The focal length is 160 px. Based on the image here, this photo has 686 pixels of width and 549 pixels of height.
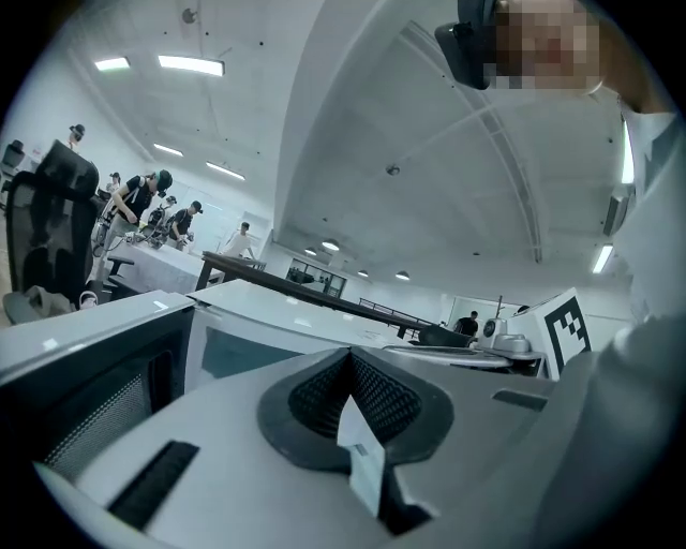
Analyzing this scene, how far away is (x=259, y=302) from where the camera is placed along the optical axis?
0.879ft

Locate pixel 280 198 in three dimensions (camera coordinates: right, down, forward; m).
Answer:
(-1.049, -1.195, 2.467)

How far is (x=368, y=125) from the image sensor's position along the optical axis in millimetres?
1948

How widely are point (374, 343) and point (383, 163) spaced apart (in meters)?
3.184

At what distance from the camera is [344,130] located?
7.053ft

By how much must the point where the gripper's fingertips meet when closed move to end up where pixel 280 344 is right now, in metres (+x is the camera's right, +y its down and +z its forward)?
(-0.094, 0.049, 0.093)

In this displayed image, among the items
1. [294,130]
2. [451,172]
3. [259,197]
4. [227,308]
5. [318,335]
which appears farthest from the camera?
[259,197]

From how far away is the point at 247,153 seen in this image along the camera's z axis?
3382 millimetres

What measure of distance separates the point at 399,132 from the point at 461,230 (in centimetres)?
276.2

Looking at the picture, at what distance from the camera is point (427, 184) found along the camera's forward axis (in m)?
2.648

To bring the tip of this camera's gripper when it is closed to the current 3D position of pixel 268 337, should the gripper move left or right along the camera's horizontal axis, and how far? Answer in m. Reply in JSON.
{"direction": "left", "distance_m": 0.107}

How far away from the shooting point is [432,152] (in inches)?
77.95

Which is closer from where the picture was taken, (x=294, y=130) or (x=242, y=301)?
(x=242, y=301)

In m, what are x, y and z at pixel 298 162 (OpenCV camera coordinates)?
(-0.482, -1.166, 1.520)

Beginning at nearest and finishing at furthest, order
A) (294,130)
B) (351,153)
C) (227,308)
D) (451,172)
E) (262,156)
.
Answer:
1. (227,308)
2. (294,130)
3. (451,172)
4. (351,153)
5. (262,156)

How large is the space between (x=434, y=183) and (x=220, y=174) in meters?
5.683

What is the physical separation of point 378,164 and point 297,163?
5.969 feet

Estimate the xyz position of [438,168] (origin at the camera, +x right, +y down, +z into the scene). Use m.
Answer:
(1.598, -1.702, 2.210)

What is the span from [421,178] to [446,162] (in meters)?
0.578

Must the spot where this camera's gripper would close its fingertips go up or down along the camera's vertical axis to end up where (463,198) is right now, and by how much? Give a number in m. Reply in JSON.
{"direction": "up", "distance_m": 1.427}

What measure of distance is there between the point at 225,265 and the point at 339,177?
334.7cm

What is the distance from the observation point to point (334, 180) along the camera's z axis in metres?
3.507

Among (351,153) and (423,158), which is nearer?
(423,158)

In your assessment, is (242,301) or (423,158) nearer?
(242,301)

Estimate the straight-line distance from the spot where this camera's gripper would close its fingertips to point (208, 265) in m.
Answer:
1.003

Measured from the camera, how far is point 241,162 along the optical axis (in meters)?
3.654

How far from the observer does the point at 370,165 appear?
2.741 m
